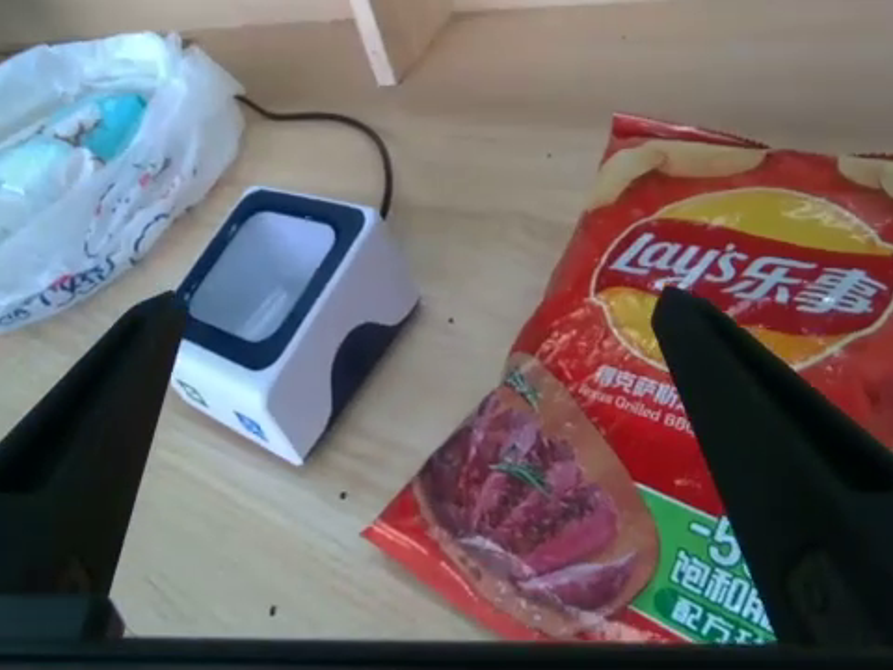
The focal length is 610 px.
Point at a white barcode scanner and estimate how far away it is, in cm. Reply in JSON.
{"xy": [298, 289], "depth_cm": 28.0}
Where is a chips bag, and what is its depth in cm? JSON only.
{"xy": [555, 520], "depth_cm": 19.2}
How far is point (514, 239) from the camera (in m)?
0.338
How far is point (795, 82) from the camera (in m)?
0.331
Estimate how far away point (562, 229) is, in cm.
32.8
